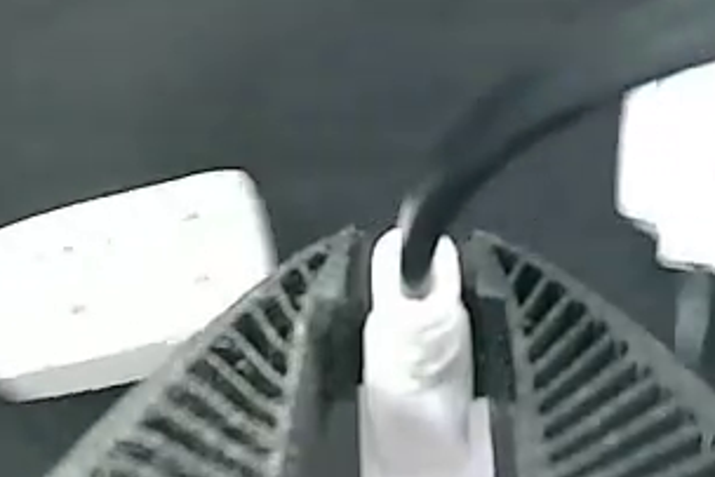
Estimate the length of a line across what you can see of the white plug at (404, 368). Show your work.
True span ≈ 1.3 cm
Opposite edges: (363, 371), (473, 365)
Span in pixels = √((473 − 363)² + (371 − 365)²) = 110 px
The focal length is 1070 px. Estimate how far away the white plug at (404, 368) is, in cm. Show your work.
Distance = focal length × true span / span in pixels = 1070 × 1.3 / 110 = 12.6 cm
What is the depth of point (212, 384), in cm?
10.3
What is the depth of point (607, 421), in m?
0.10
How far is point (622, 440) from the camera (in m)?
0.09
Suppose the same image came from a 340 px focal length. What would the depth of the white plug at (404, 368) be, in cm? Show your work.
Distance = focal length × true span / span in pixels = 340 × 1.3 / 110 = 4.0 cm
